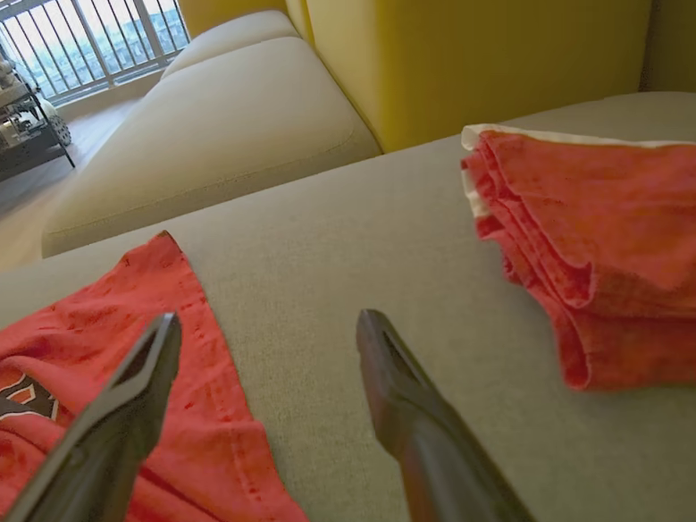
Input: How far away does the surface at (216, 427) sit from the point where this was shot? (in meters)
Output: 0.194m
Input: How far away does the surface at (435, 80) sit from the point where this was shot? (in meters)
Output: 0.509m
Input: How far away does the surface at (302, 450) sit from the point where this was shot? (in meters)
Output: 0.196m
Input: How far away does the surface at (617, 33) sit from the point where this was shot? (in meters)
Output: 0.485m
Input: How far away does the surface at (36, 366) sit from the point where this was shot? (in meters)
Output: 0.233m
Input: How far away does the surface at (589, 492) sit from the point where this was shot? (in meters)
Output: 0.169m
